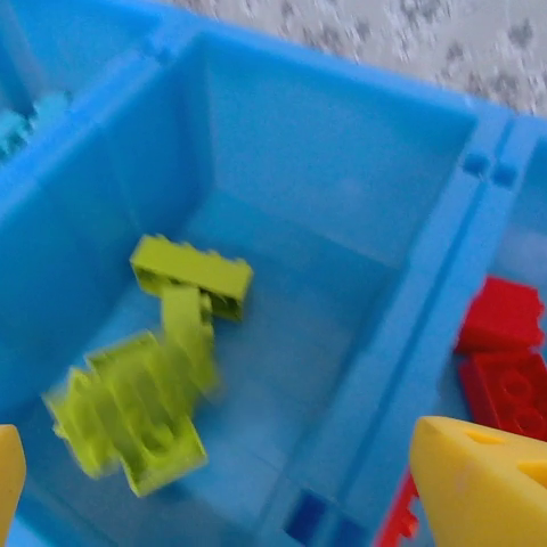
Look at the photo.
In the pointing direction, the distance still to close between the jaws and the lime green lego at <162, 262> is 150 millimetres.
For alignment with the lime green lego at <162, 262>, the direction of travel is left.
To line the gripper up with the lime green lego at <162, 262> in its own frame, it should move 27 millimetres to the left and 25 millimetres down.
